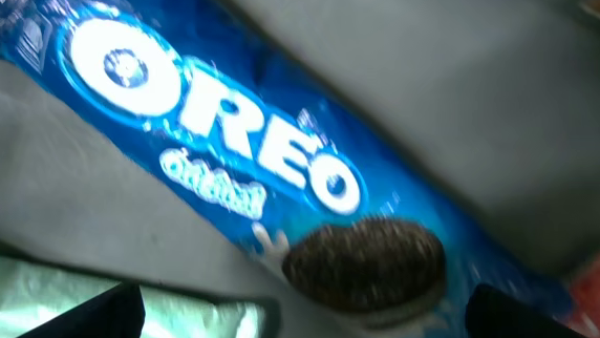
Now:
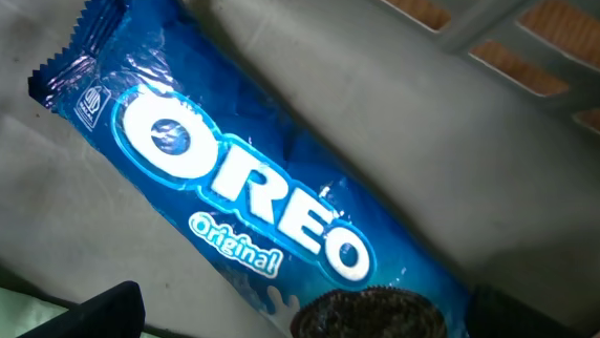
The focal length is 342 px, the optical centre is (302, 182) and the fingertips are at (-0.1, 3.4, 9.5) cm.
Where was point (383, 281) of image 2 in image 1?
[376, 211]
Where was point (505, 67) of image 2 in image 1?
out of view
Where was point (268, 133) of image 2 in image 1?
[233, 55]
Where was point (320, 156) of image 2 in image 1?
[295, 79]
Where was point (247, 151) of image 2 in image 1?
[213, 78]
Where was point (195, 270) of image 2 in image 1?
[178, 219]
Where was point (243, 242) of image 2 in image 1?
[221, 182]
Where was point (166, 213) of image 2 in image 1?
[136, 158]
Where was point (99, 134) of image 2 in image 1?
[48, 75]
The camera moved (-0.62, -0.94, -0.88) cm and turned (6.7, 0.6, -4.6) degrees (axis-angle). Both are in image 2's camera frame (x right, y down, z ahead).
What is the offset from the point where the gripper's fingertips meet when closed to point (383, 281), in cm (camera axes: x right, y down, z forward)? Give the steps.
In image 1: (376, 211)
Lens distortion: small
Corrected for the turn = (376, 211) rotated by (-6.7, -0.6, 4.6) degrees = (369, 258)
Disparity in y = 258 − 281 = -23 px
Pixels from centre = 258 − 182 = 76 px
Depth = (focal length × move down − pixels from centre × move ahead) ÷ disparity = (342 × (-0.94) − 76 × (-0.88)) ÷ (-23) = (-321.48 − (-66.88)) ÷ (-23) = -254.6 ÷ (-23) = 11.1 cm
Right of the camera = (x − centre x) × depth ÷ focal length = (383 − 302) × 11.1 ÷ 342 = 2.6 cm
Down from the camera = (y − centre y) × depth ÷ focal length = (281 − 182) × 11.1 ÷ 342 = 3.2 cm
Offset = (right, down, depth) − fingertips = (2.6, 3.2, 11.1) − (-0.1, 3.4, 9.5) = (2.7, -0.2, 1.6) cm
Between the fingers? maybe
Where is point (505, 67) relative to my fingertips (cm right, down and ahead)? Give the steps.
In image 1: out of view, so can't triangulate
Estimated depth ≈ 10.5 cm
Right of the camera = (x − centre x) × depth ÷ focal length = (505 − 302) × 10.5 ÷ 342 = 6.2 cm
Down from the camera = (y − centre y) × depth ÷ focal length = (67 − 182) × 10.5 ÷ 342 = -3.5 cm
Offset = (right, down, depth) − fingertips = (6.2, -3.5, 10.5) − (-0.1, 3.4, 9.5) = (6.3, -6.9, 1.0) cm
Between the fingers? no
